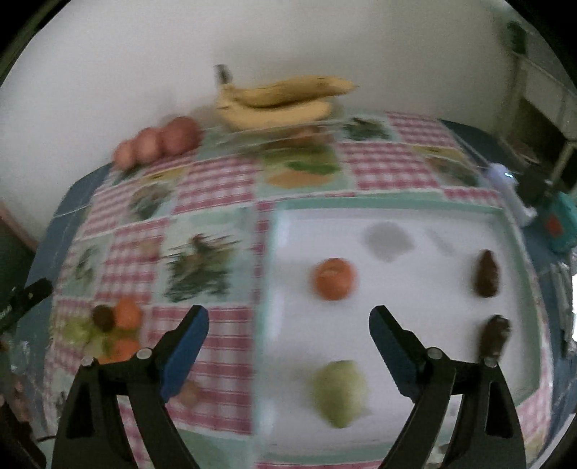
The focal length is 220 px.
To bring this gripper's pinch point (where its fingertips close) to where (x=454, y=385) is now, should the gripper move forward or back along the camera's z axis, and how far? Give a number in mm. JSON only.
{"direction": "back", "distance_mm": 81}

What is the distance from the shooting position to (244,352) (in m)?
0.181

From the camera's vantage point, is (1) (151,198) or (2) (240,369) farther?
(1) (151,198)

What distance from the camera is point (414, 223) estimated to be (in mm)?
222

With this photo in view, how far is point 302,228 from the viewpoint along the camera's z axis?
234 millimetres

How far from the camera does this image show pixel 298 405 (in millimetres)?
149

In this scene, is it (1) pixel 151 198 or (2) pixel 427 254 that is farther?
(1) pixel 151 198

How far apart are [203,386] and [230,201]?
0.214m

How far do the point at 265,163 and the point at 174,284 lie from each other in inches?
8.16

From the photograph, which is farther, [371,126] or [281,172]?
[371,126]

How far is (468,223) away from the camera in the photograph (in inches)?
8.32

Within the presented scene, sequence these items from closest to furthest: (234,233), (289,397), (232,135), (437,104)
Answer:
(289,397), (234,233), (232,135), (437,104)

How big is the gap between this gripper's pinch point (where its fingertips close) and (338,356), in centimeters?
7.8

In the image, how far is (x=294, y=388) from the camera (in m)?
0.157

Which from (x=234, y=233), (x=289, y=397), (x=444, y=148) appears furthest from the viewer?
(x=444, y=148)

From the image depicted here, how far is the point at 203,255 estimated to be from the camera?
23.9 cm

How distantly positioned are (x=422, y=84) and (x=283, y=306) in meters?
0.504

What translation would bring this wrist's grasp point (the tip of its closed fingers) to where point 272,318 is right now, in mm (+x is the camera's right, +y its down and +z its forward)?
(-14, 25, 56)

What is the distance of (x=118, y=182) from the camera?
0.365 meters

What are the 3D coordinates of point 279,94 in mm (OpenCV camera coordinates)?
(-12, -228, 272)

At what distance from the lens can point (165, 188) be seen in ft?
1.024

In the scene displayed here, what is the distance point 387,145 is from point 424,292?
24.9cm

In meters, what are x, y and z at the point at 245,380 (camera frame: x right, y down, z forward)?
(-0.037, 0.116, 0.168)

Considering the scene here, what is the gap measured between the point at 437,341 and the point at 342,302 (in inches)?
4.03

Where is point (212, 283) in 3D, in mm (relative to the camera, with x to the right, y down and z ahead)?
(-78, 37, 220)

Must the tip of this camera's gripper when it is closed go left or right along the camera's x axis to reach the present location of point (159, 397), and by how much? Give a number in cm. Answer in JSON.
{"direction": "left", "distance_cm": 4.1}

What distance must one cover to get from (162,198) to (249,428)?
324 mm
